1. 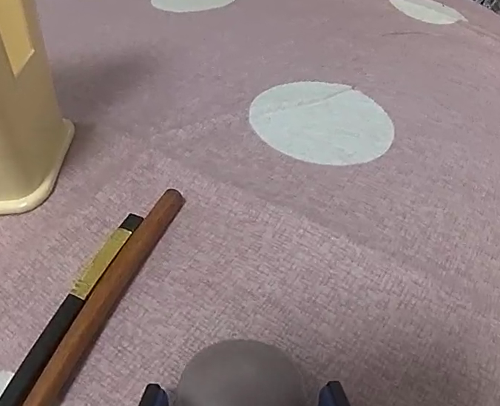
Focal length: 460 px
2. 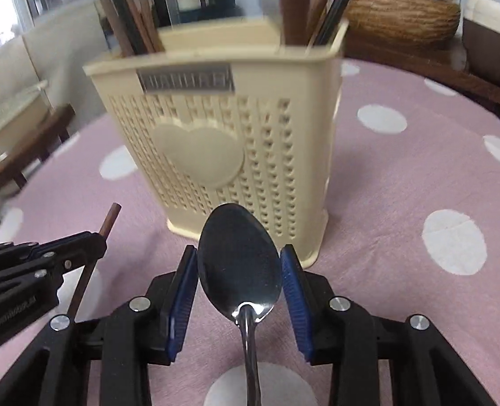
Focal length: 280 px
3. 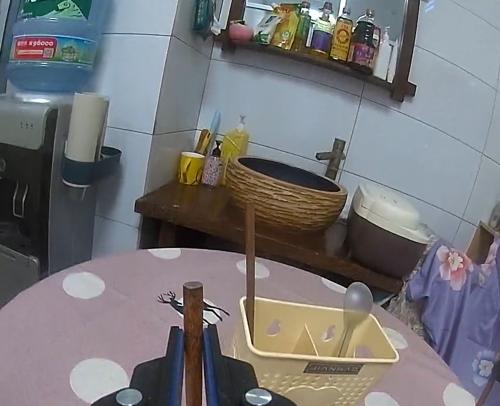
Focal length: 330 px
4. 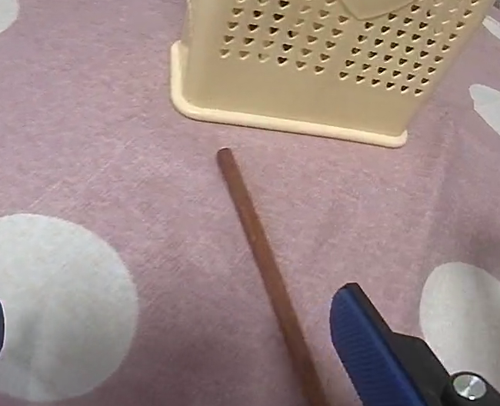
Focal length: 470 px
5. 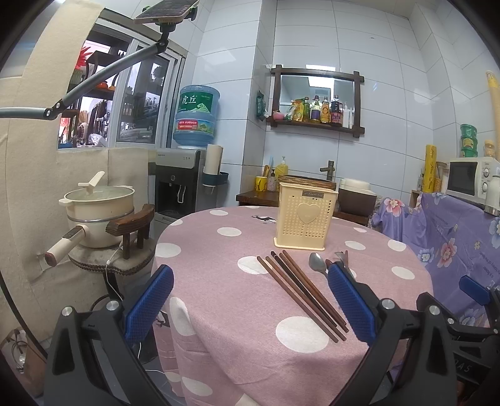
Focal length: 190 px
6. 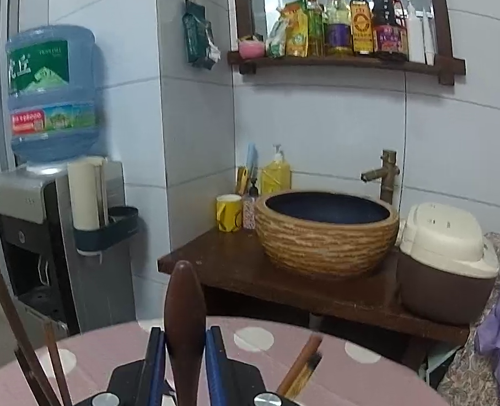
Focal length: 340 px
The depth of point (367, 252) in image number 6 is 0.72 meters.
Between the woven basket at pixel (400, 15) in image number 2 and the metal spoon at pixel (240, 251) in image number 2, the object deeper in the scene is the woven basket.
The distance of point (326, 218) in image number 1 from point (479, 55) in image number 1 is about 0.20 meters.
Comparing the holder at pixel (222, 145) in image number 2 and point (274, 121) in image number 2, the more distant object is the holder at pixel (222, 145) in image number 2.
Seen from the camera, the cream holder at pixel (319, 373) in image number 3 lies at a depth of 0.22 meters.
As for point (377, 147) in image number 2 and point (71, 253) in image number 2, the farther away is point (377, 147) in image number 2.
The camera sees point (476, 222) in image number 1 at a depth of 0.17 meters.
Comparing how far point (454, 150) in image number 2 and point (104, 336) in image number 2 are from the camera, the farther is point (454, 150) in image number 2.
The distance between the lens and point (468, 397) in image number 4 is 0.08 meters.
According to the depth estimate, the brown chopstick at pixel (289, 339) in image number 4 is 0.16 meters from the camera.
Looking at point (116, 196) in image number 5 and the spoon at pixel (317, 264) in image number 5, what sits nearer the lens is the spoon at pixel (317, 264) in image number 5.
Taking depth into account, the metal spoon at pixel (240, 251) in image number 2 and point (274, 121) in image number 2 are 0.06 meters apart.
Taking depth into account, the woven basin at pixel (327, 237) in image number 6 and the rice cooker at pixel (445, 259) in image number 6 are 0.26 meters apart.
